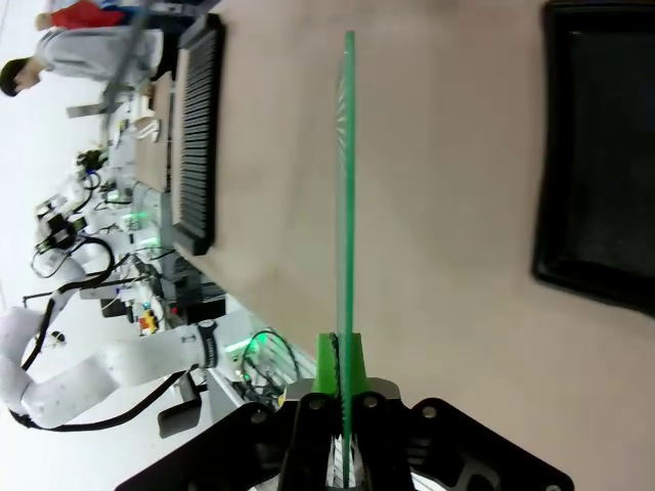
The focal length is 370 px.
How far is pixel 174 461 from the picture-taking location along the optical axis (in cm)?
7.8

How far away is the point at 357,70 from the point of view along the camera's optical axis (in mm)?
355

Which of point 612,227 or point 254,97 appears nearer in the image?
point 612,227

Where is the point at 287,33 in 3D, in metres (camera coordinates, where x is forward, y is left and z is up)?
(0.448, 0.058, 0.306)

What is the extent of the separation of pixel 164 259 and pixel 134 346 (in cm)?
115.2

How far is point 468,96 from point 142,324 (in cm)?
226.2

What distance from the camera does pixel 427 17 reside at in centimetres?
27.8

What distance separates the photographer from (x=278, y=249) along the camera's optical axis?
0.52 m

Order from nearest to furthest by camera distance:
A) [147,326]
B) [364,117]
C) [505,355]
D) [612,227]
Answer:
[612,227] → [505,355] → [364,117] → [147,326]

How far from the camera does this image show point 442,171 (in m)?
0.29

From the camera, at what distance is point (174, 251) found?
1857 millimetres

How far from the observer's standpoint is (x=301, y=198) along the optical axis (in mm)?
461

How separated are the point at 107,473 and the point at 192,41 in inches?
134.47

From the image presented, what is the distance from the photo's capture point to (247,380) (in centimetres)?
89.5

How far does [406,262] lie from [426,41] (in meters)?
0.21

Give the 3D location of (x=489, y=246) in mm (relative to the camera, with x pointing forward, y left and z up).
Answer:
(268, -125, 5)

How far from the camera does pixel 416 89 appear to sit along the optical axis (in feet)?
0.99

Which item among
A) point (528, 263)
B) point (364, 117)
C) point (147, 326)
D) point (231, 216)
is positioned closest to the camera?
point (528, 263)

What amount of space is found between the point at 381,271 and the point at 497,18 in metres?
0.26

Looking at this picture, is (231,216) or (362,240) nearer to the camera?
(362,240)

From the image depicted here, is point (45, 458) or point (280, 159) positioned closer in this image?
point (280, 159)

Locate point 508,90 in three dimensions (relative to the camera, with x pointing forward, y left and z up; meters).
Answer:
(0.235, -0.134, 0.122)

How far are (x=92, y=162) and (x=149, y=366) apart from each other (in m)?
1.55
